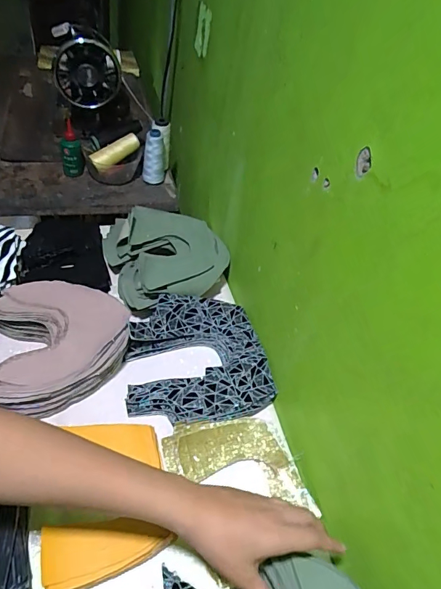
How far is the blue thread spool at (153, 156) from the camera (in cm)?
89.6
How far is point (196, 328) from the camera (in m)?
0.549
